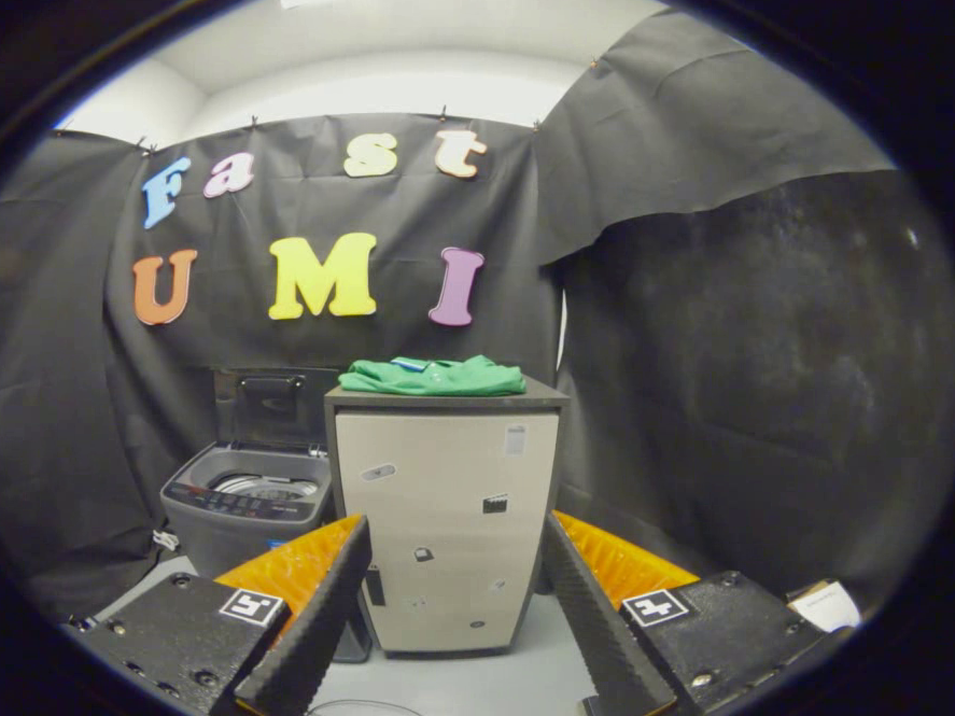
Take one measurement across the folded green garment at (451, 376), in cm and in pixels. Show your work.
Actual size ≈ 31.8 cm
Edge pixels: (339, 376), (523, 376)
Size in the image = 523 − 339 = 184 px
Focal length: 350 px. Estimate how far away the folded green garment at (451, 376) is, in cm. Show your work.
Distance from the camera = focal length × actual size / size in the image = 350 × 31.8 / 184 = 60.5 cm
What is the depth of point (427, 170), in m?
1.003
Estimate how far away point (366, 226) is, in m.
1.009
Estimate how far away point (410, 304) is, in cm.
109.5
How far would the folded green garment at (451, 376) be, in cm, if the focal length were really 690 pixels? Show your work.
Distance from the camera = focal length × actual size / size in the image = 690 × 31.8 / 184 = 119.2 cm
